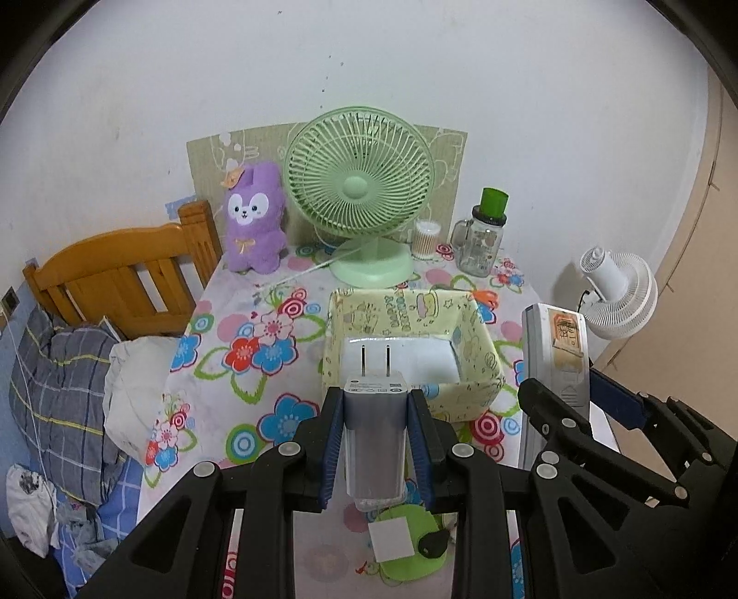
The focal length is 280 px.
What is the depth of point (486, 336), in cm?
32.8
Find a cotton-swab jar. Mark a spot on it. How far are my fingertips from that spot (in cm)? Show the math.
Where the fingertips would meet: pixel (371, 396), depth ≈ 13.1 cm
Cotton-swab jar: pixel (426, 231), depth ≈ 56.7 cm
Forward = object depth - fingertip depth = 56.7 - 13.1 = 43.6 cm
Right of the fingertips ≈ 11.5 cm
Down from the fingertips ≈ -22.4 cm
Distance = sqrt(forward^2 + right^2 + down^2) = sqrt(43.6^2 + 11.5^2 + (-22.4)^2) = 50.3 cm
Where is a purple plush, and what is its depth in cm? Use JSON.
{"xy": [254, 202], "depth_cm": 47.9}
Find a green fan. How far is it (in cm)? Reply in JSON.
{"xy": [360, 175], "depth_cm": 33.7}
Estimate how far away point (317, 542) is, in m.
0.236
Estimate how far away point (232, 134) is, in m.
0.429
